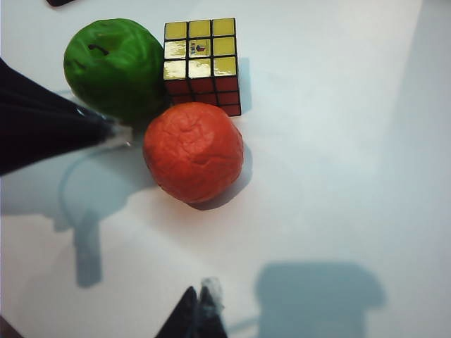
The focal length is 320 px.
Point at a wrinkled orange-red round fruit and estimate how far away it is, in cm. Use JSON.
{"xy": [193, 142], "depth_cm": 20.4}
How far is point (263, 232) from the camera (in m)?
0.251
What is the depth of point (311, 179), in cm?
26.4
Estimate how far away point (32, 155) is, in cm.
17.1
